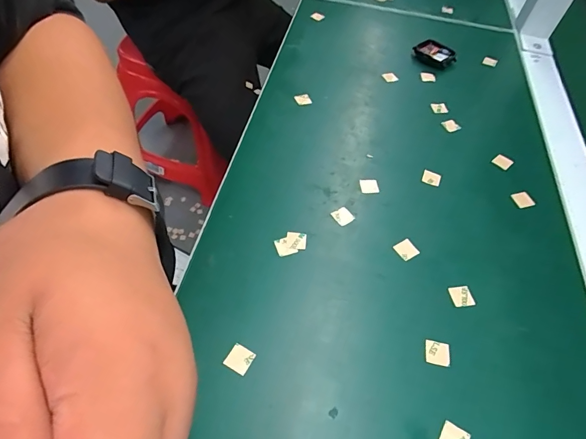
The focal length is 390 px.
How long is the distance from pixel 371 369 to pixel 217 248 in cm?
14.0

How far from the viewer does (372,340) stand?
26.3 centimetres

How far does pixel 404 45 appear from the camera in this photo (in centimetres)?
49.8

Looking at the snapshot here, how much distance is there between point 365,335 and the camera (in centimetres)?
26.5

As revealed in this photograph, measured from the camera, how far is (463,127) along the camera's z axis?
16.03 inches

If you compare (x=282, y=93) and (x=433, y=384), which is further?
(x=282, y=93)

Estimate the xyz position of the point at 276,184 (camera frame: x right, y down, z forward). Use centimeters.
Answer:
(-1.5, -3.1, 34.1)

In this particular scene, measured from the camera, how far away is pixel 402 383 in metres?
0.25

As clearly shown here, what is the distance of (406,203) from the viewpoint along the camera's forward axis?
0.33m

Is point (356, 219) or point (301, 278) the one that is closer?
point (301, 278)

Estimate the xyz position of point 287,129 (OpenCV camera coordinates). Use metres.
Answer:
(-0.005, -0.089, 0.387)

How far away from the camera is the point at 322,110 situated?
406 millimetres

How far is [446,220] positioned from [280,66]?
9.92 inches

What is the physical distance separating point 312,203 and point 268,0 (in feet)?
2.84

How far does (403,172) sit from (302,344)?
0.19m

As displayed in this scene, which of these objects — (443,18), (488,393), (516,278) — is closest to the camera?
(488,393)

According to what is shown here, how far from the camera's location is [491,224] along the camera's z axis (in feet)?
1.08

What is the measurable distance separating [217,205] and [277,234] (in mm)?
57

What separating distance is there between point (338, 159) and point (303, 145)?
0.123 ft

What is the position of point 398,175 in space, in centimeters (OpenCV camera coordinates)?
(9.6, -4.1, 35.7)

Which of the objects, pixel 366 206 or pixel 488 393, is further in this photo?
pixel 366 206

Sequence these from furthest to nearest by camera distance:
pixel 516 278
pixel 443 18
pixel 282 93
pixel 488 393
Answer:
pixel 443 18 > pixel 282 93 > pixel 516 278 > pixel 488 393

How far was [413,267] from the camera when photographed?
0.30 meters
